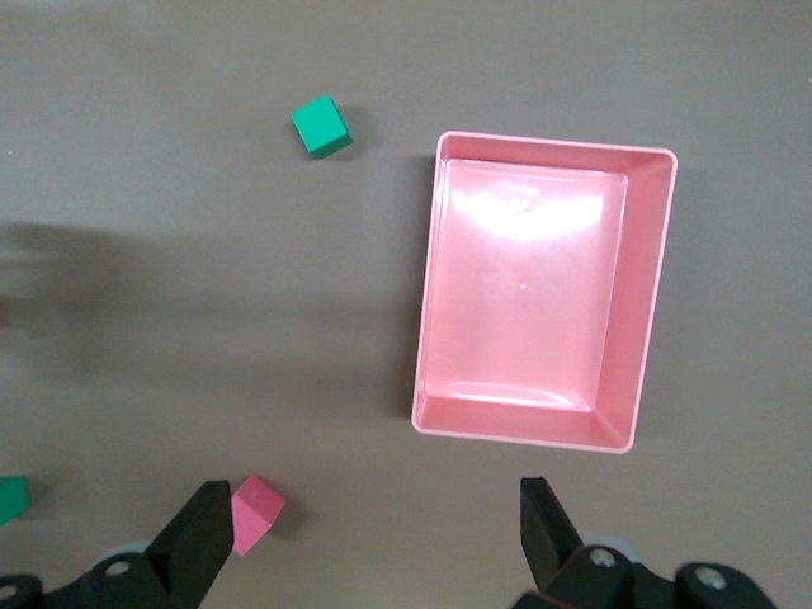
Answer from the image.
**If a printed copy of the photo were rotated by 180 degrees once, where would the pink tray at (548, 234) be, left or right?**
left

**Between the pink tray at (548, 234) and the image centre, which has the smaller pixel x-coordinate, the centre or the object?**
the centre

